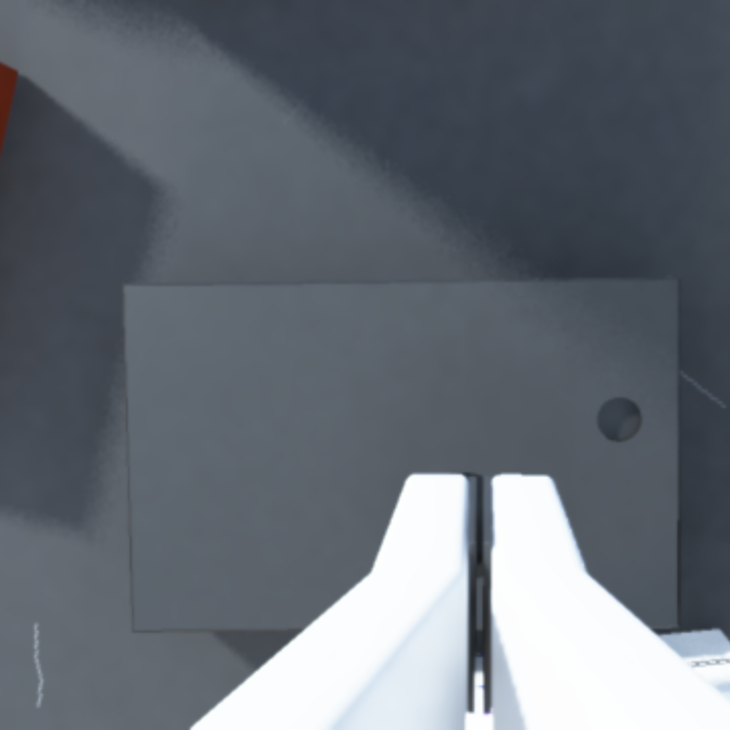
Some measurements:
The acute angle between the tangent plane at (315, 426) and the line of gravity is 90°.
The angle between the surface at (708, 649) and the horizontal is 90°.
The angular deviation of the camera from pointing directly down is 6°.
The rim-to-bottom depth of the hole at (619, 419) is 0.003 m.
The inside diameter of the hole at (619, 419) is 0.007 m.
